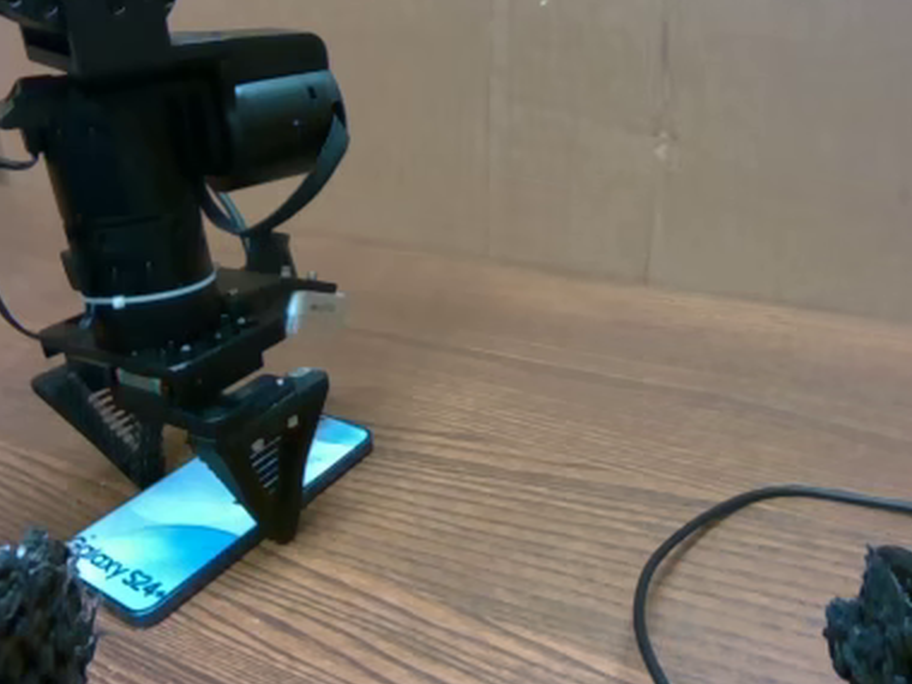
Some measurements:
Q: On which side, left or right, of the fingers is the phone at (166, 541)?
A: Left
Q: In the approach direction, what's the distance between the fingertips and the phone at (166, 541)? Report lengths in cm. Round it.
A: 21 centimeters
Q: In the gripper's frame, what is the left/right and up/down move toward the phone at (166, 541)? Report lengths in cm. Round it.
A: Left 15 centimeters / down 19 centimeters
